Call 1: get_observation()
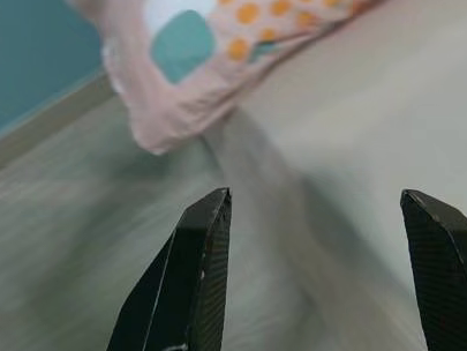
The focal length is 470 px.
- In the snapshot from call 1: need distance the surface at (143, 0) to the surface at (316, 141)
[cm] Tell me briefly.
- I'd say 16.7cm.
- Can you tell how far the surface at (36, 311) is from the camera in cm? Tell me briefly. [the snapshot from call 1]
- That's 87.0cm.
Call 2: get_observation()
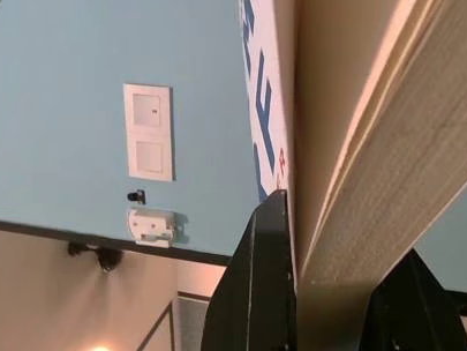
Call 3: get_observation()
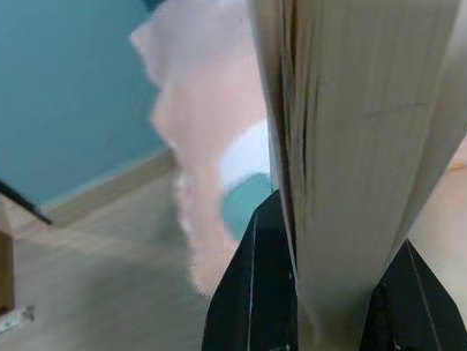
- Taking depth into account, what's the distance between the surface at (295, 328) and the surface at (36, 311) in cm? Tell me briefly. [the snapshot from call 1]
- Roughly 45.4cm in a straight line.
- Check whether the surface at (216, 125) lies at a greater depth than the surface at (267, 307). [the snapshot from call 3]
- yes
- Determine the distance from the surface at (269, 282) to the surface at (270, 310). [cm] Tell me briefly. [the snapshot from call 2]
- About 0.5cm, straight-line.
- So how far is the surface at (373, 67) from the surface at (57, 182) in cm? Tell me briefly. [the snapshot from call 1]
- I get 74.1cm.
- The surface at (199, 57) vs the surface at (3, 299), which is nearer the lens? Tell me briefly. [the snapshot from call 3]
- The surface at (199, 57) is closer to the camera.
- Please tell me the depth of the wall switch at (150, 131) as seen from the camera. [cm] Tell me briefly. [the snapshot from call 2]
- It's roughly 77.0cm from the lens.
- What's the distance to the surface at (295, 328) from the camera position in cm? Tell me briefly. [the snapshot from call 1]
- Around 74.9cm.
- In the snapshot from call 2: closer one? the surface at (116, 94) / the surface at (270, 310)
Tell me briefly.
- Should be the surface at (270, 310).
